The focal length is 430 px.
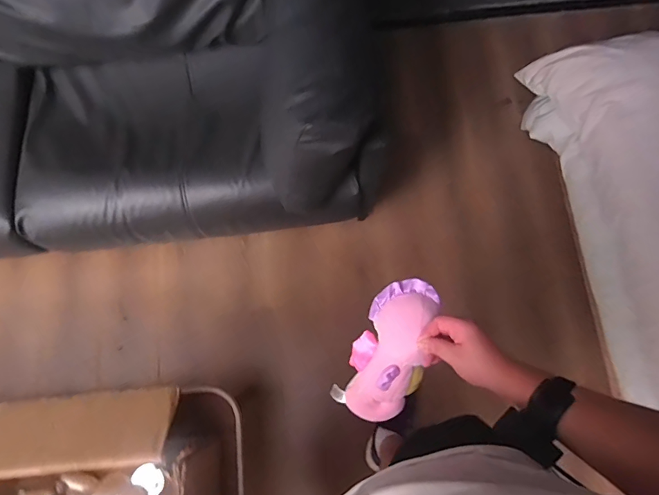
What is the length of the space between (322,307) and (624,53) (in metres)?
1.12

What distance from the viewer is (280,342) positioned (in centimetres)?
148.6

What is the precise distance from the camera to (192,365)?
4.619 ft

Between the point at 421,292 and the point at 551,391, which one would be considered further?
the point at 421,292

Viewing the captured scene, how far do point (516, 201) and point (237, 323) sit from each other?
1130mm

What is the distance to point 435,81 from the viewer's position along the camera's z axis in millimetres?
1531

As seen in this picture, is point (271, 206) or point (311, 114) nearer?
point (311, 114)

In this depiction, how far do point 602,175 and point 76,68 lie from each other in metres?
1.63

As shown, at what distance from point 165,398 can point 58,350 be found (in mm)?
889

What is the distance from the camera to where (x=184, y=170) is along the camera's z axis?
1.17 metres

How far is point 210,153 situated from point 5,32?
669 millimetres

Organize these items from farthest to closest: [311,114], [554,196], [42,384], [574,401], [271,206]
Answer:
[554,196]
[42,384]
[271,206]
[311,114]
[574,401]

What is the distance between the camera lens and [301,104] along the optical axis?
2.554ft

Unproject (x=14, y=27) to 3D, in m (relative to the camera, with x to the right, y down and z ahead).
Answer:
(-0.869, -0.606, 1.161)

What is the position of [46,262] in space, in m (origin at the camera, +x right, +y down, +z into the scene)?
(-0.953, 0.050, 1.420)

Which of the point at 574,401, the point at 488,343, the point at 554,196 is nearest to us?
the point at 574,401

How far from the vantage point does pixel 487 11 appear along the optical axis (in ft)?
5.49

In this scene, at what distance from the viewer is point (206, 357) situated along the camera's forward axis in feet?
4.68

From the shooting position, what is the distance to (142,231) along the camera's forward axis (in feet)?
3.95

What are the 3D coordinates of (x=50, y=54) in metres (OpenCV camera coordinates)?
(-0.847, -0.585, 1.282)

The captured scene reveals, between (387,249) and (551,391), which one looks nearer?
(551,391)

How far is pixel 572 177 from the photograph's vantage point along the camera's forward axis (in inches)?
52.48

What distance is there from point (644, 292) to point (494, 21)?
1.14m
